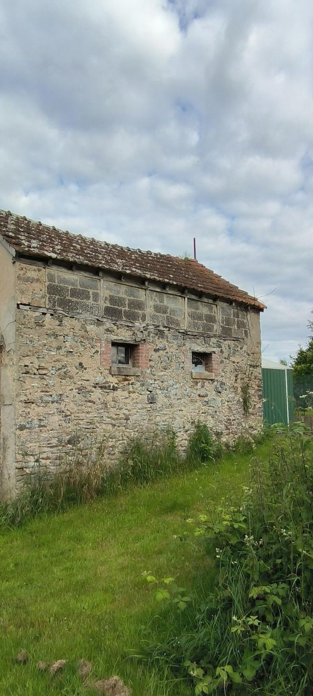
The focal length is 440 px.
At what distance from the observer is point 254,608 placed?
2577 millimetres

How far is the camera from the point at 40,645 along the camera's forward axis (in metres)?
3.17

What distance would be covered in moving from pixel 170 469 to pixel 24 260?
4897mm

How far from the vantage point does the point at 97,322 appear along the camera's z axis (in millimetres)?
8958

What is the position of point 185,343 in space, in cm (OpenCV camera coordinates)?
(68, -8, 1051)

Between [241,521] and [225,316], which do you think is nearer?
[241,521]

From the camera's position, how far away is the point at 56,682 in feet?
8.76

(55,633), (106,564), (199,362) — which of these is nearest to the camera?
(55,633)

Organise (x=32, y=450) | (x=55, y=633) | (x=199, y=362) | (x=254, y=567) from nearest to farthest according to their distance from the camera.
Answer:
(x=254, y=567) → (x=55, y=633) → (x=32, y=450) → (x=199, y=362)

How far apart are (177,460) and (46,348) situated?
12.1 feet

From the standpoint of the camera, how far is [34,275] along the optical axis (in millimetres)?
8229

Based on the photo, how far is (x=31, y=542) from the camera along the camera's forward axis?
20.0ft

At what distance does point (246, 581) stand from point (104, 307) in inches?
272

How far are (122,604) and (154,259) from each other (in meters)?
9.11

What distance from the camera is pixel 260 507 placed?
10.4 feet

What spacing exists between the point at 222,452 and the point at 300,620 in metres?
8.18

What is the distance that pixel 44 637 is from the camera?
10.9ft

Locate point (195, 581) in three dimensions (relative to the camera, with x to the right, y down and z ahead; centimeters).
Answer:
(33, 202, 367)

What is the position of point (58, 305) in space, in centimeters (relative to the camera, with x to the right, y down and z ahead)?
(-183, -77, 843)

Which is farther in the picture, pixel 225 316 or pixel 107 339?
pixel 225 316

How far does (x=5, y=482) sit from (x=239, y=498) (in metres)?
4.93

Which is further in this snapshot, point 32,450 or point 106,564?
point 32,450

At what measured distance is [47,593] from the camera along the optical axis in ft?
14.0
